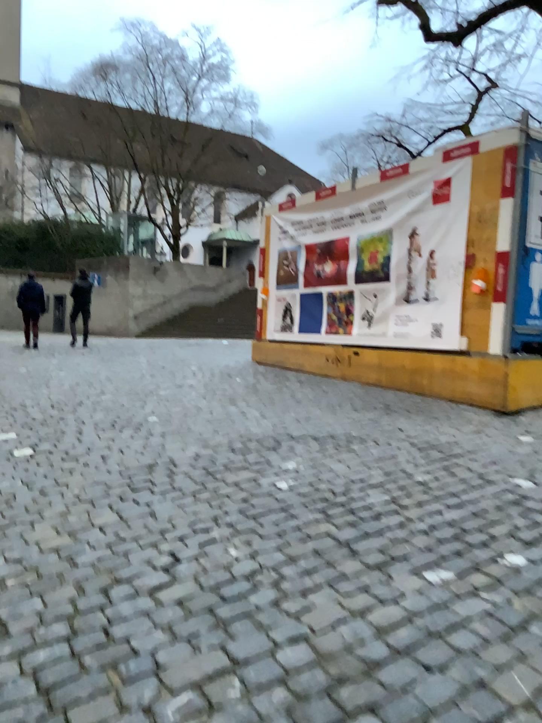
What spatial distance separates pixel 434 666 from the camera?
1.97 meters

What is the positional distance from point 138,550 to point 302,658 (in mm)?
1064

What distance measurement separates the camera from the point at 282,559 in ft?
8.91

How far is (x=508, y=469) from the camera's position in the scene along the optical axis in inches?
156

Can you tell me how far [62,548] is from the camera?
111 inches

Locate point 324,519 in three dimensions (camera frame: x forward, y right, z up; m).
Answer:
(3.16, 0.29, -0.88)

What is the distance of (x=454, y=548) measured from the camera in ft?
9.29

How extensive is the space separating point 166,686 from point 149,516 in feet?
4.45

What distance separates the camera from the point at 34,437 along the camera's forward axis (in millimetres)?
4586

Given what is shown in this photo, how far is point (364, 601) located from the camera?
2355 mm

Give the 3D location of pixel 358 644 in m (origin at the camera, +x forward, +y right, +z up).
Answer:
(2.09, 0.31, -1.02)

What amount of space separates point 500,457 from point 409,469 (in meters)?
0.73

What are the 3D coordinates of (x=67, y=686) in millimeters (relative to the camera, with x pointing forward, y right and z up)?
(1870, -635, -1044)

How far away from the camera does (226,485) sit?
366cm

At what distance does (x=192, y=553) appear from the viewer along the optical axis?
276cm

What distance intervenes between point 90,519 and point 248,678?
59.4 inches
